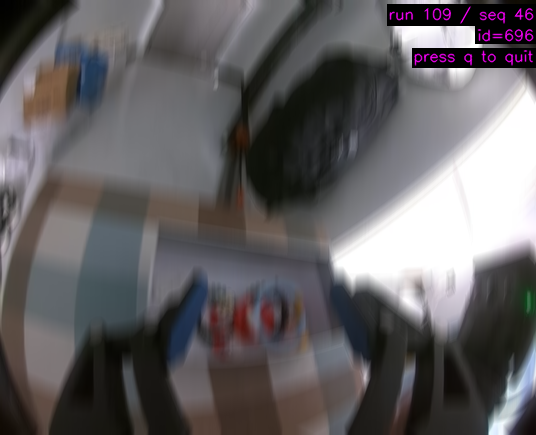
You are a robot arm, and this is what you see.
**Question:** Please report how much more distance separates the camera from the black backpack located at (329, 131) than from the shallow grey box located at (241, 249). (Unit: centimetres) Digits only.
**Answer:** 16.1

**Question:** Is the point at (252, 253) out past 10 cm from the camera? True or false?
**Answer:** True.

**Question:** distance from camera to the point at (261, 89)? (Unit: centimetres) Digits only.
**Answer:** 107.4

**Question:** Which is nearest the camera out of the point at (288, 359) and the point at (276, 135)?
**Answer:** point at (288, 359)

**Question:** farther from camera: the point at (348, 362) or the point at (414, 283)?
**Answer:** point at (414, 283)

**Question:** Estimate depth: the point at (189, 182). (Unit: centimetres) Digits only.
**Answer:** 81.5

